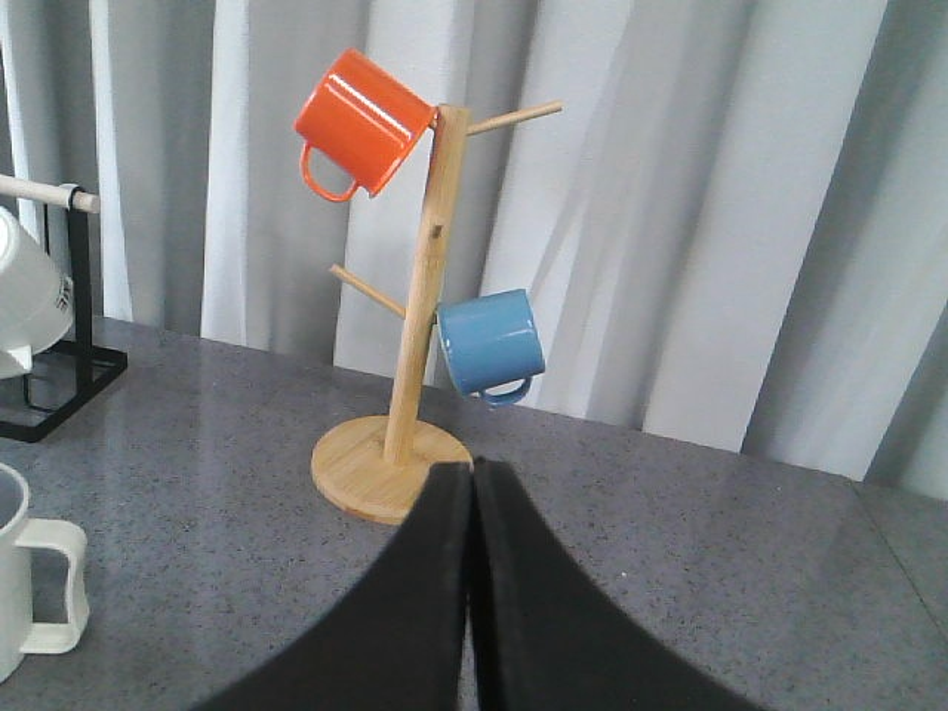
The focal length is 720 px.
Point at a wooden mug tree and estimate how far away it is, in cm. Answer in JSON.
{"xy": [374, 459], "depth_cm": 56.9}
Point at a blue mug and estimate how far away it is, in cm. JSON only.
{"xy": [489, 336], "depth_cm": 51.0}
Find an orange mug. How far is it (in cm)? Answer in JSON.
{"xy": [360, 117], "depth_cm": 45.1}
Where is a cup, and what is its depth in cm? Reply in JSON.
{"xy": [24, 636], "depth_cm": 37.5}
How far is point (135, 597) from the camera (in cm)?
43.0
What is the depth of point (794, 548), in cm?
58.1
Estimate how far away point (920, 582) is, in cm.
56.8
